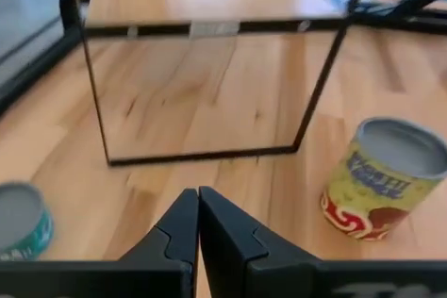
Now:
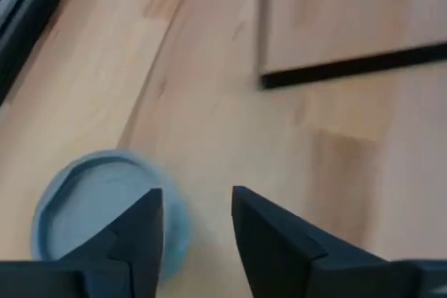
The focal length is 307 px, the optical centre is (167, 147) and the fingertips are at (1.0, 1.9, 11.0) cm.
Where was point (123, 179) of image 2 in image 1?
[21, 202]
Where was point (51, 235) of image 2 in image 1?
out of view
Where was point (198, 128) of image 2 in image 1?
[71, 184]
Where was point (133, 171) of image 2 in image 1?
[29, 198]
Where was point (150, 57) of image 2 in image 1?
[53, 146]
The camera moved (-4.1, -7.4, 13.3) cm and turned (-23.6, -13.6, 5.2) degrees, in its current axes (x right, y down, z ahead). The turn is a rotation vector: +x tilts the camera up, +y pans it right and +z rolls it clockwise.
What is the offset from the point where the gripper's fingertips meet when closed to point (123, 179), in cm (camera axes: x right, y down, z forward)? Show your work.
Same point in image 1: (21, 202)
Lens distortion: small
Without the rotation = (21, 202) rotated by (23.6, 13.6, -5.2) degrees = (102, 83)
Disparity in y = 83 - 179 = -96 px
Pixels from centre = 83 - 147 = -64 px
Depth = (focal length × move down - pixels from centre × move ahead) / disparity = (307 × (-7.4) - (-64) × 13.3) / (-96) = (-2271.8 - (-851.2)) / (-96) = -1420.6 / (-96) = 14.8 cm
Right of the camera = (x - centre x) × depth / focal length = (123 - 167) × 14.8 / 307 = -2.1 cm
Down from the camera = (y - centre y) × depth / focal length = (179 - 147) × 14.8 / 307 = 1.5 cm
From the fingertips = (right, down, depth) - fingertips = (-2.1, 1.5, 14.8) - (1.0, 1.9, 11.0) = (-3.1, -0.4, 3.8) cm
Is that point where the fingertips would close? no
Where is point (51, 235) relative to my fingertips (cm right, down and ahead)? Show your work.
Same point in image 1: out of view, so can't triangulate
Depth ≈ 13.8 cm
Right of the camera = (x - centre x) × depth / focal length = (51 - 167) × 13.8 / 307 = -5.2 cm
Down from the camera = (y - centre y) × depth / focal length = (235 - 147) × 13.8 / 307 = 4.0 cm
From the fingertips = (right, down, depth) - fingertips = (-5.2, 4.0, 13.8) - (1.0, 1.9, 11.0) = (-6.2, 2.1, 2.8) cm
Is that point where the fingertips would close? no
